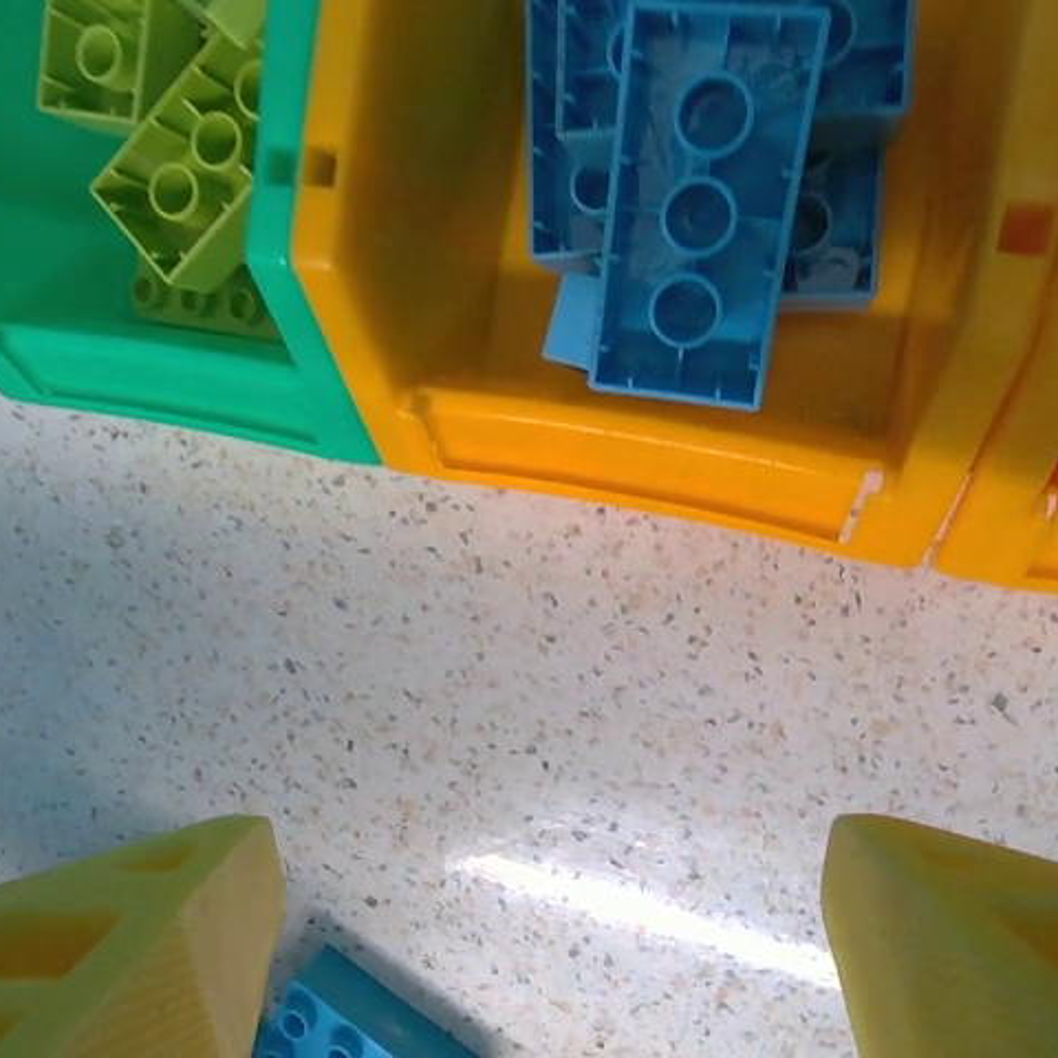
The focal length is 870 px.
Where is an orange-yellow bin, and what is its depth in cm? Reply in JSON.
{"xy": [433, 303], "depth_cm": 18.7}
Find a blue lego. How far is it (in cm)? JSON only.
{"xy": [721, 76], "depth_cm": 13.7}
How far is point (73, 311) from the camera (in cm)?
23.3
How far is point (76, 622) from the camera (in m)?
0.28
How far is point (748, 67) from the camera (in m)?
0.14
